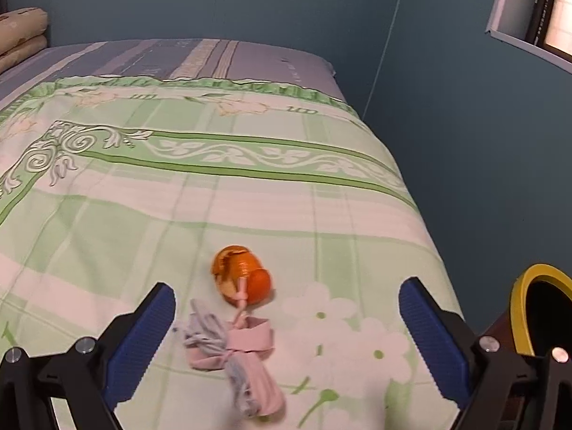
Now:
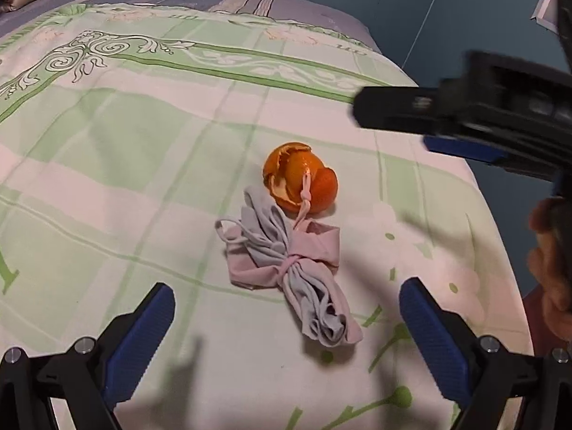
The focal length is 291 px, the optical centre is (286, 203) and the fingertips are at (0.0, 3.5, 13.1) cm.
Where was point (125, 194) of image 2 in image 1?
[107, 301]
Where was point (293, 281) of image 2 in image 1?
[229, 369]
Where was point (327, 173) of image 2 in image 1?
[259, 273]
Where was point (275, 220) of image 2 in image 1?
[214, 325]
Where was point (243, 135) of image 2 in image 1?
[196, 234]
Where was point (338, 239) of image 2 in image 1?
[270, 328]
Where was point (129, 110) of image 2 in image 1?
[100, 219]
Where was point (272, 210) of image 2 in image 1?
[211, 316]
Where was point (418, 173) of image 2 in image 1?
[354, 247]
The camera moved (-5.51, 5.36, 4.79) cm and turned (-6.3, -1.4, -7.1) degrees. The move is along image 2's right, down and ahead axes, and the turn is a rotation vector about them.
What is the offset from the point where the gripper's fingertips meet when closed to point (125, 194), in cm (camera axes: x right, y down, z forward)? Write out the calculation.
Match in image 1: (107, 301)
Lens distortion: too large to triangulate
Depth ~ 19.6 cm
Right of the camera ~ -12.2 cm
Down from the camera ~ -0.7 cm
Offset = (right, down, depth) - fingertips = (-12.2, -0.7, 19.6) - (0.0, 3.5, 13.1) = (-12.2, -4.2, 6.5) cm
Between the fingers? no
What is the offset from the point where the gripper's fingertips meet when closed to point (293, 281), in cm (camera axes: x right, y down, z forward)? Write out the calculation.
Match in image 1: (229, 369)
Lens distortion: too large to triangulate
Depth ~ 15.3 cm
Right of the camera = (x - centre x) * depth / focal length = (293 - 286) * 15.3 / 291 = 0.4 cm
Down from the camera = (y - centre y) * depth / focal length = (281 - 203) * 15.3 / 291 = 4.1 cm
Offset = (right, down, depth) - fingertips = (0.4, 4.1, 15.3) - (0.0, 3.5, 13.1) = (0.4, 0.6, 2.2) cm
Between the fingers? no
